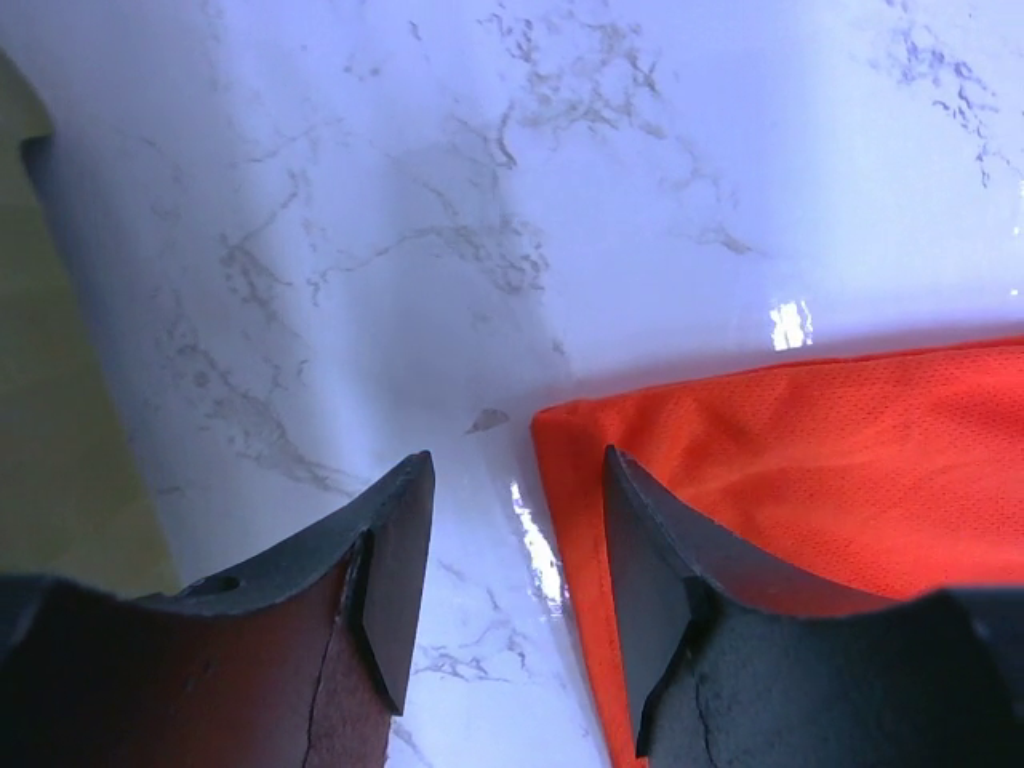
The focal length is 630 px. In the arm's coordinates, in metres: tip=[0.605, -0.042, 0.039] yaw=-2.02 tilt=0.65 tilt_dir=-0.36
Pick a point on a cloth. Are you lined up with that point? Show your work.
Cloth: pixel (872, 471)
Going straight down, the gripper lands at: (519, 438)
Error right in the image: about 0.093 m
Error up in the image: about -0.007 m
Image right, in the arm's axes = (cos(yaw), sin(yaw)) = (cos(-2.02), sin(-2.02)) = (-0.434, -0.901)
Image up, in the arm's axes = (-sin(yaw), cos(yaw)) = (0.901, -0.434)
Move = error right * image right + error up * image up = 0.093 * (-0.434, -0.901) + (-0.007) * (0.901, -0.434) = (-0.047, -0.081) m
Target = tip + move = (0.605, -0.042) + (-0.047, -0.081) = (0.558, -0.123) m
Distance to move = sqrt((-0.047)^2 + (-0.081)^2) = 0.094 m
Lined up (within 0.02 m)? 0.094 >= 0.02, so no
